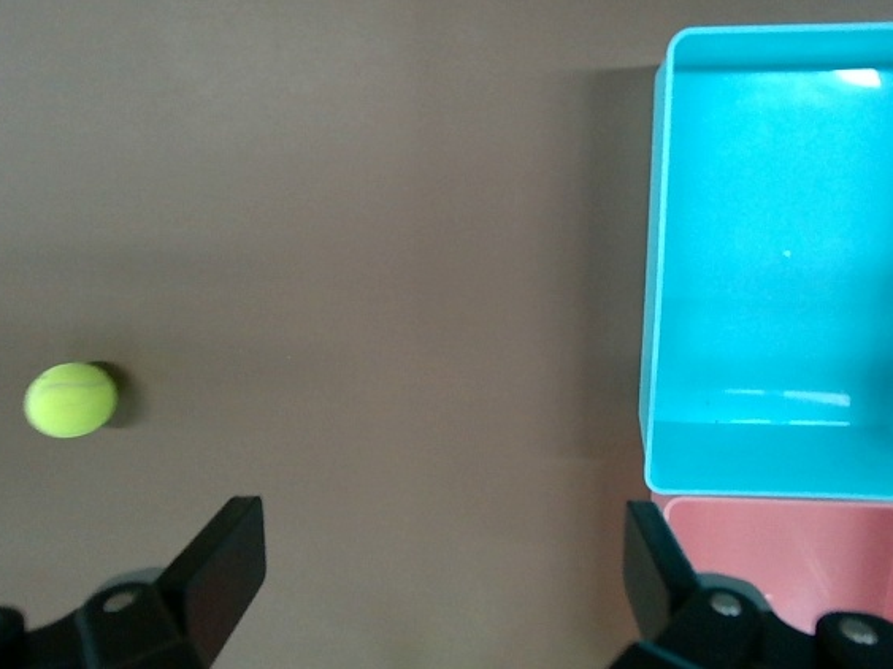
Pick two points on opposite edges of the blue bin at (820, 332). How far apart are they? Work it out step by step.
True span: about 31.8 cm
Edges: (817, 26), (817, 496)
Span in the image = 496 - 26 = 470 px
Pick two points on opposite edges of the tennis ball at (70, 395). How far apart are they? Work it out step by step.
True span: about 6.4 cm
Edges: (70, 363), (70, 436)
Span in the image = 436 - 363 = 73 px
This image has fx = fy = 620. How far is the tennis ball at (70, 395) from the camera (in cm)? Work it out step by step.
Depth = focal length * true span / span in the image = 620 * 6.4 / 73 = 54.4 cm
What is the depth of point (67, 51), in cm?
50.1
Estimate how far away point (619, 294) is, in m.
0.512
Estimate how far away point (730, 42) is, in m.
0.391
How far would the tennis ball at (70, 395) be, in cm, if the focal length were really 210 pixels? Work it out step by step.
Depth = focal length * true span / span in the image = 210 * 6.4 / 73 = 18.4 cm
